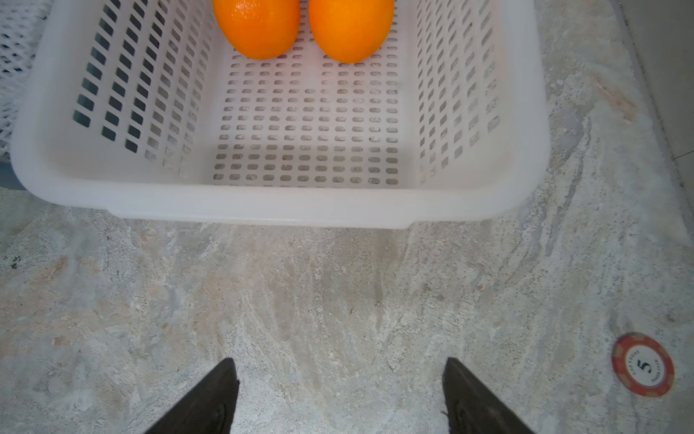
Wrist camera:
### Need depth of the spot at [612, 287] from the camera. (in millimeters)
198 millimeters.

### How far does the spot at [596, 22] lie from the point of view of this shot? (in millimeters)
248 millimeters.

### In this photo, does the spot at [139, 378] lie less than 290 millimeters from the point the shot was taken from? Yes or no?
Yes.

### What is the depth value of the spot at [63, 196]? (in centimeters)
12.2 centimeters.

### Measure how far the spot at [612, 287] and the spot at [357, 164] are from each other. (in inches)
9.0 inches.

